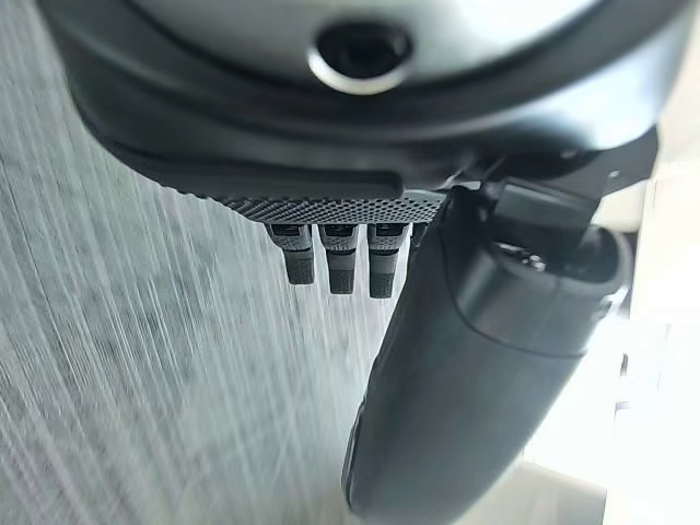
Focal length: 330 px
The point at (411, 457) closer than the point at (137, 488)? Return a boolean. -> True
The point at (80, 293) closer than the point at (366, 206)? Return a boolean. -> False
The point at (464, 107) closer than the point at (42, 42)? Return a boolean. -> True
How far is the point at (511, 298) from me, looking through this camera? Use a full sentence. -> Looking through the camera, the point at (511, 298) is about 60 mm away.
Give the 3D distance separating the point at (511, 298) and the point at (80, 293). Use a full sentence. -> The segment joining the point at (511, 298) and the point at (80, 293) has a length of 665 mm.
